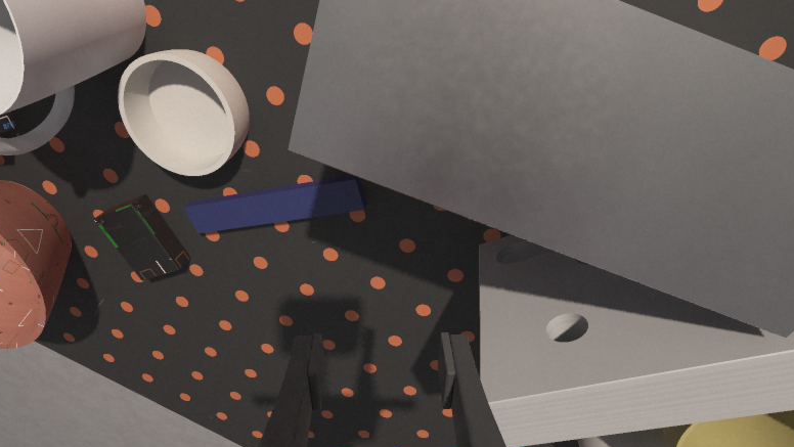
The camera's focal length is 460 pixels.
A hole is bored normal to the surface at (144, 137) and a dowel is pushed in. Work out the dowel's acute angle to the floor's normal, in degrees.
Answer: 88
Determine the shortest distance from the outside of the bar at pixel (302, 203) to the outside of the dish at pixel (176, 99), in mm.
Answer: 27
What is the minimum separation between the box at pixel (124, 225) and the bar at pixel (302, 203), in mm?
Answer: 28
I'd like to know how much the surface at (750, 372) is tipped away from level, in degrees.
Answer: 0
